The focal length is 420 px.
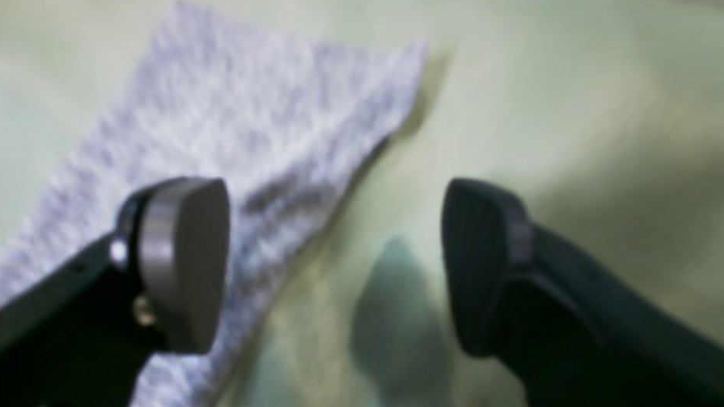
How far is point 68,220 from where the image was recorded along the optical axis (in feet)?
0.469

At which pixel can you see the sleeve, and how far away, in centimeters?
(254, 101), 15.4 centimeters

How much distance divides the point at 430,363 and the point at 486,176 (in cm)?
6.1

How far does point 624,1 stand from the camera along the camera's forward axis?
0.493ft

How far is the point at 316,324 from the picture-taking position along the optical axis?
0.422ft

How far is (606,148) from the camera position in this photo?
0.448 ft

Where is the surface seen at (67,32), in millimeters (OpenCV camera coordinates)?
(-119, -69, 167)

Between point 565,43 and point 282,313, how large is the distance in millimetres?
128

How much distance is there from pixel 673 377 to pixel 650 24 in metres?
0.136

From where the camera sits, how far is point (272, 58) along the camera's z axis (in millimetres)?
158

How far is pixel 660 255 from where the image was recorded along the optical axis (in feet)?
0.415

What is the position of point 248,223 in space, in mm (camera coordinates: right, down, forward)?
(-38, 7, 139)

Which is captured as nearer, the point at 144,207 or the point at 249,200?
the point at 144,207

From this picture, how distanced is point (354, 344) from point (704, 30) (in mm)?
149

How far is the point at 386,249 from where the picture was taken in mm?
134

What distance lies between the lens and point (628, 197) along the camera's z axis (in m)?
0.132

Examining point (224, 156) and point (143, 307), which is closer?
point (143, 307)
